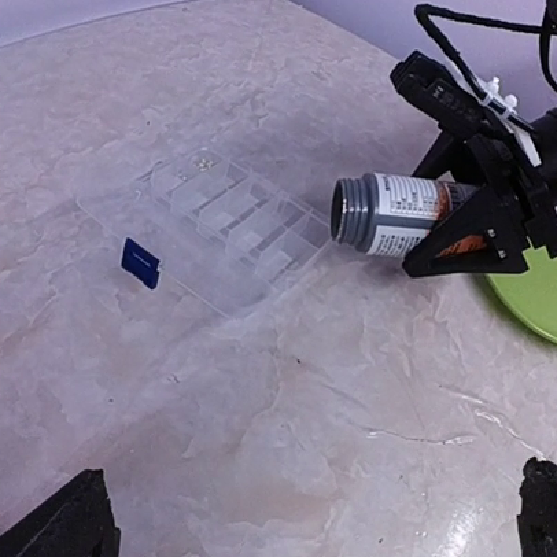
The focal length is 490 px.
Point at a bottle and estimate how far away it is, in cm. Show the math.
Location: (380, 213)
Edges: (331, 209), (440, 221)
Size in the image = √((440 − 331)² + (221 − 209)²) = 110 px
Real size ≈ 6.9 cm
Distance from the camera = focal length × real size ÷ size in the image = 490 × 6.9 ÷ 110 = 30.7 cm
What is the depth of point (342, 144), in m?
0.446
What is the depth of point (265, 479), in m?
0.225
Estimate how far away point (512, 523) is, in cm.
24.0
